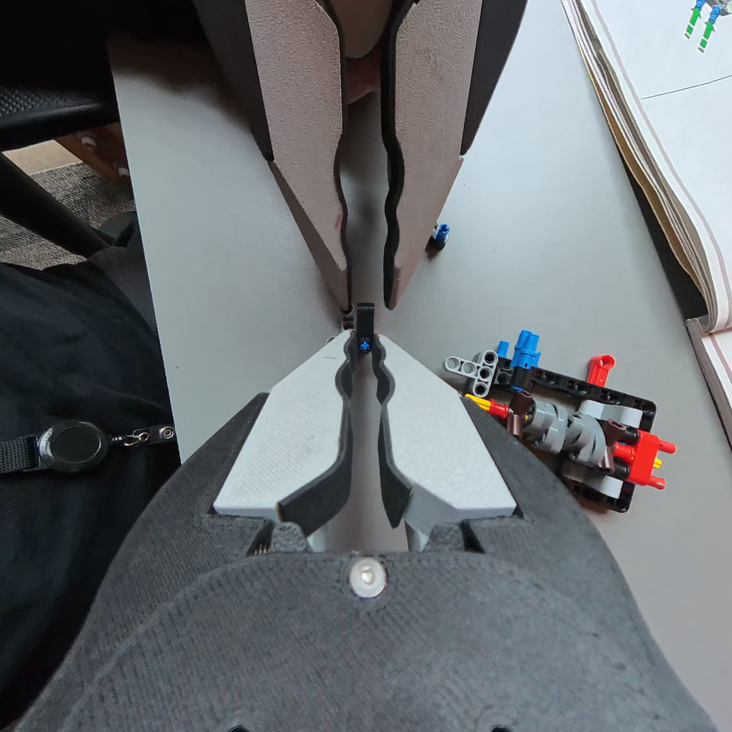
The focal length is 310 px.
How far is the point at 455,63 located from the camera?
93 millimetres

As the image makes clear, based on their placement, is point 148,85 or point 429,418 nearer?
point 429,418

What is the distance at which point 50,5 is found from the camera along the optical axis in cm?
16.5

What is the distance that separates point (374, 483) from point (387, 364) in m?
0.082

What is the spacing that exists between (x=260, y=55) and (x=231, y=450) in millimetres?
111

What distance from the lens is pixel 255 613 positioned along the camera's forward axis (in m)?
0.046

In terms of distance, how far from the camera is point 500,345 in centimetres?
15.8

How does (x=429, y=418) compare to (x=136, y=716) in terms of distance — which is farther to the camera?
(x=429, y=418)

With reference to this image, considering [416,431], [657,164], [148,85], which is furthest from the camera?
[148,85]

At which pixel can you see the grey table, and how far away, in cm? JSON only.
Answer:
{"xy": [237, 237], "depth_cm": 17.1}

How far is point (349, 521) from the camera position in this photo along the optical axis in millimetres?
162

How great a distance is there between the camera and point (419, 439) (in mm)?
81

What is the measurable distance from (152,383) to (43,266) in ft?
3.535

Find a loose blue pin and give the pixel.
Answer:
[440, 233]

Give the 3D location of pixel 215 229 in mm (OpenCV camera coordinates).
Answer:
(-84, -76, 172)

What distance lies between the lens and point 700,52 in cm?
16.2

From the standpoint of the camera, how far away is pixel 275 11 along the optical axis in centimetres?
8.4

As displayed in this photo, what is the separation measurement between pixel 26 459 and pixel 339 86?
0.227 meters

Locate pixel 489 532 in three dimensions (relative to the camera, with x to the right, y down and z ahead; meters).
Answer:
(0.024, 0.032, 0.060)
